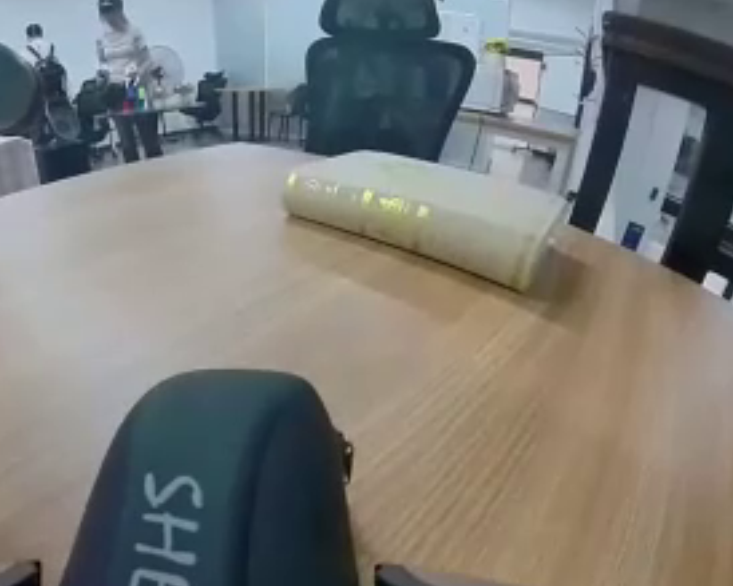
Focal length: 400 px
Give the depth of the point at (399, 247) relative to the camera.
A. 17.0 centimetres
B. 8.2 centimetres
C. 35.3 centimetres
C
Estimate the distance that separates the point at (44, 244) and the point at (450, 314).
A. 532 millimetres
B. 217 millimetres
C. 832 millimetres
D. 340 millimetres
D
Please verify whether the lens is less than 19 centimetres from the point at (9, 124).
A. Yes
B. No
A
